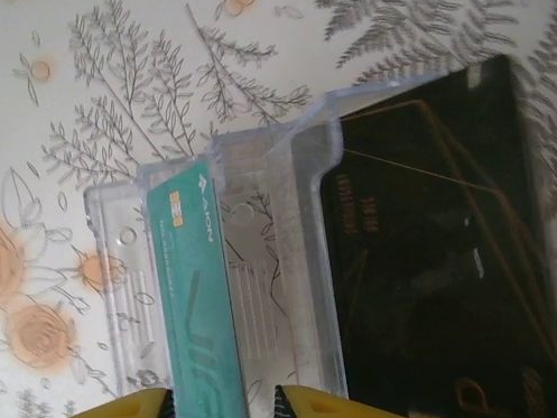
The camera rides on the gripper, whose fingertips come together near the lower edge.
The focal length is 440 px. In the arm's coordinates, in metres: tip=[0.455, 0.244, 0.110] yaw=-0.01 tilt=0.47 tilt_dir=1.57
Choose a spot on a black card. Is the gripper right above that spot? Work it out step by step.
Black card: at (429, 263)
Where the gripper would land: (224, 376)
Error right in the picture: about 0.043 m
Error up in the picture: about 0.029 m
Picture right, in the arm's axes = (cos(yaw), sin(yaw)) = (cos(-0.01), sin(-0.01)) = (1.000, -0.010)
Picture up, in the arm's axes = (-sin(yaw), cos(yaw)) = (0.010, 1.000)
Move = error right * picture right + error up * picture up = 0.043 * (1.000, -0.010) + 0.029 * (0.010, 1.000) = (0.043, 0.029) m
New position = tip + move = (0.455, 0.244) + (0.043, 0.029) = (0.498, 0.273) m
Distance to move = sqrt(0.043^2 + 0.029^2) = 0.052 m
Lined up (within 0.02 m)? 0.052 >= 0.02, so no
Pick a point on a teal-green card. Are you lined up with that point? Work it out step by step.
Teal-green card: at (206, 331)
Where the gripper would land: (224, 376)
Error right in the picture: about -0.005 m
Error up in the picture: about 0.010 m
Picture right, in the arm's axes = (cos(yaw), sin(yaw)) = (cos(-0.01), sin(-0.01)) = (1.000, -0.010)
Picture up, in the arm's axes = (-sin(yaw), cos(yaw)) = (0.010, 1.000)
Move = error right * picture right + error up * picture up = -0.005 * (1.000, -0.010) + 0.010 * (0.010, 1.000) = (-0.005, 0.010) m
New position = tip + move = (0.455, 0.244) + (-0.005, 0.010) = (0.450, 0.254) m
Distance to move = sqrt((-0.005)^2 + 0.010^2) = 0.011 m
Lined up (within 0.02 m)? 0.011 < 0.02, so yes
